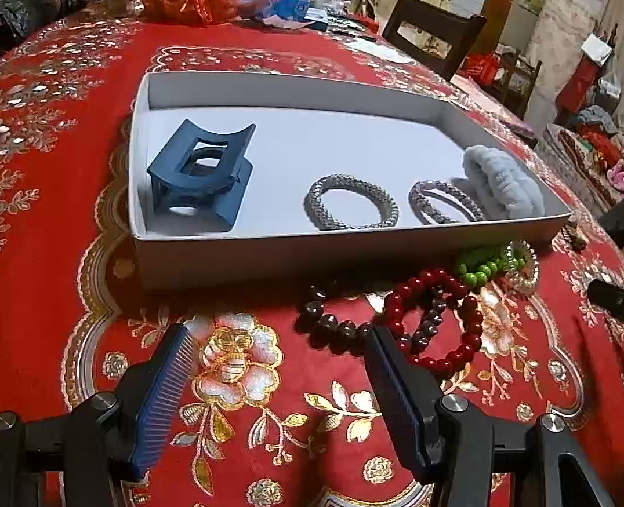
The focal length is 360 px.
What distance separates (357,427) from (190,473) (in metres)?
0.07

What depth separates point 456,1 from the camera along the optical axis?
7.968 feet

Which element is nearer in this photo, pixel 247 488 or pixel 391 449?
pixel 247 488

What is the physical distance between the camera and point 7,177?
17.8 cm

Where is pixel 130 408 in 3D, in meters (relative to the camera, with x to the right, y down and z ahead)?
(-0.042, 0.037, 0.071)

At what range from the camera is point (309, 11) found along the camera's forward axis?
784mm

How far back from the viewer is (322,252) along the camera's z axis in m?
0.17

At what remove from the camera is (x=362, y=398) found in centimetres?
14.3

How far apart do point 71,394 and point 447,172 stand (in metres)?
0.32

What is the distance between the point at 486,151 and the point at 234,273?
9.49 inches

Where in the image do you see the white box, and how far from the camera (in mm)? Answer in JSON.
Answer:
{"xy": [281, 251], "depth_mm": 158}

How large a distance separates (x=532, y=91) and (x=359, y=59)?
328.2cm

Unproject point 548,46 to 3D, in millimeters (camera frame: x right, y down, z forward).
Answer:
(2364, -1971, 2478)

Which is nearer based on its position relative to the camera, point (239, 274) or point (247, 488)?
point (247, 488)

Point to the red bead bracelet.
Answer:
(438,321)

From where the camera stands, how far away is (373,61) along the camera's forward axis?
60.3 cm

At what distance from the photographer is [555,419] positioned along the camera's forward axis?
0.07 meters

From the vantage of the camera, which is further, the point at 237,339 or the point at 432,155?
the point at 432,155

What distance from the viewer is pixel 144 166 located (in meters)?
0.21
